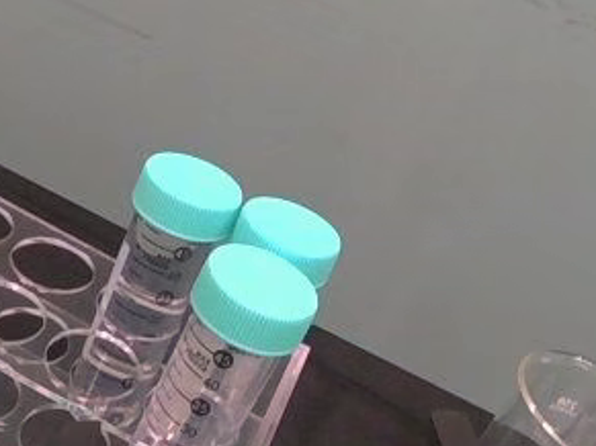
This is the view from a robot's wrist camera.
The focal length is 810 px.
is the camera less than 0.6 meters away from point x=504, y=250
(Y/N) N
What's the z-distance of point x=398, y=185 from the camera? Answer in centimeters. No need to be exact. 77 centimeters
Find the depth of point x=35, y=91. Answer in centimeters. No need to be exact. 80 centimeters
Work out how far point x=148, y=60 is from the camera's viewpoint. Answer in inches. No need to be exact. 30 inches
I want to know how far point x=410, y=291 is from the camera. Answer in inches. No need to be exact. 32 inches
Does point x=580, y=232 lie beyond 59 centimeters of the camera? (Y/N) Y
